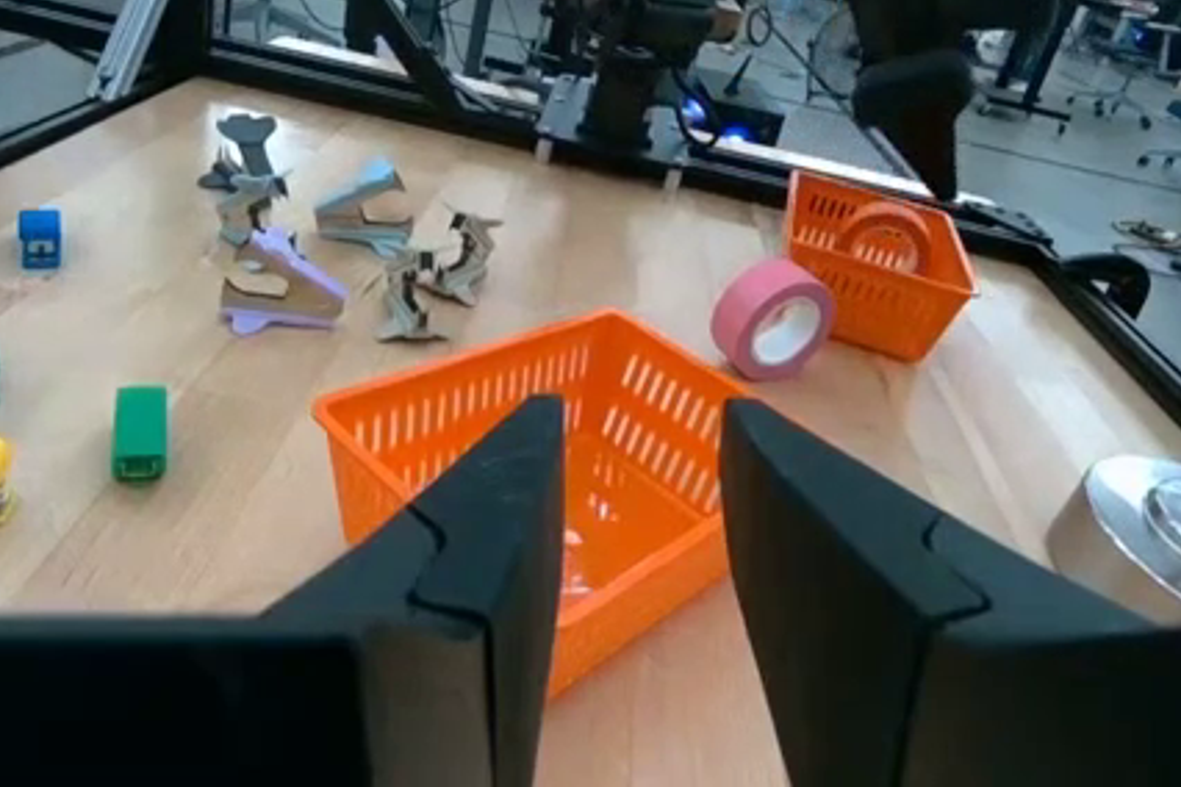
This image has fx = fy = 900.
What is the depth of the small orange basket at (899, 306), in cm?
50.3
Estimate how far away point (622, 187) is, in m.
0.706
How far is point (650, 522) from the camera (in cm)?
35.3
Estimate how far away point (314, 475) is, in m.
0.336
